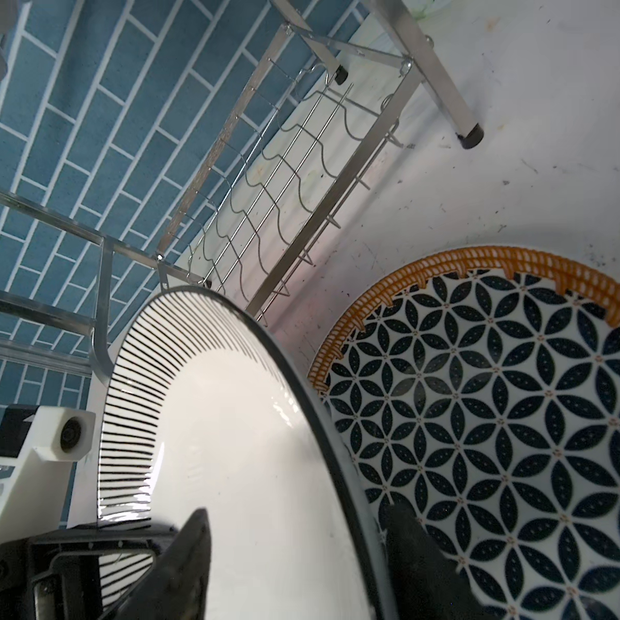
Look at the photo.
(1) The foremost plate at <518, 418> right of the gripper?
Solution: Yes
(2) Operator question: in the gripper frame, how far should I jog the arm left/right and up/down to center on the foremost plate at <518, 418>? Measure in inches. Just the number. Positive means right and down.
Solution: 4.6, 1.4
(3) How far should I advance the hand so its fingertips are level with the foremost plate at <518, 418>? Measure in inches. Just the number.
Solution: 3.2
